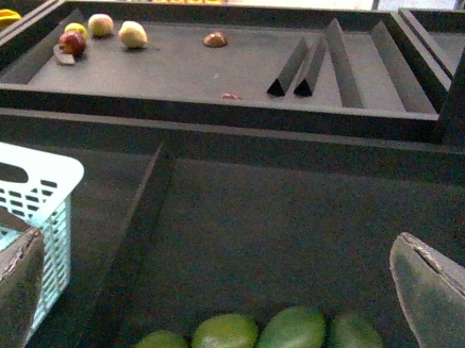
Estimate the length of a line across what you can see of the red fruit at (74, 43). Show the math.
Actual span ≈ 7.7 cm
Edge pixels: (60, 36), (84, 48)
Span in pixels = sqrt((84 - 60)^2 + (48 - 36)^2) = 27 px
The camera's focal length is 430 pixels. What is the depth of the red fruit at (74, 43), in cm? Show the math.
Depth = focal length * actual span / span in pixels = 430 * 7.7 / 27 = 122.6 cm
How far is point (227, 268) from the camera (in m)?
0.607
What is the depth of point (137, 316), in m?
0.539
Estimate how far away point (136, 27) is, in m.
1.331
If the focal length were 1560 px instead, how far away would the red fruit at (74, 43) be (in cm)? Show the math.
Depth = focal length * actual span / span in pixels = 1560 * 7.7 / 27 = 444.9 cm
